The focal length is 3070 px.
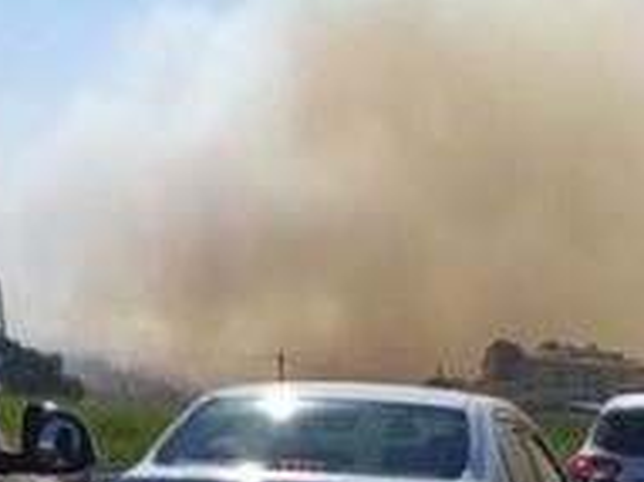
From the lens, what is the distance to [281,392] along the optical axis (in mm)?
12124

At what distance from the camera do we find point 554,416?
204 ft

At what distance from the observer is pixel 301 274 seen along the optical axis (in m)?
64.9

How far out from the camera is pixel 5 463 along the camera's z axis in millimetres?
7182

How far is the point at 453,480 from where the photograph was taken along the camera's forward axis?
11.4m

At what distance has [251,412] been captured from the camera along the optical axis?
1193 centimetres

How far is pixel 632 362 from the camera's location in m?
68.6

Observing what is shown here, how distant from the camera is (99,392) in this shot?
219 ft

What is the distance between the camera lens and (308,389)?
1225 centimetres
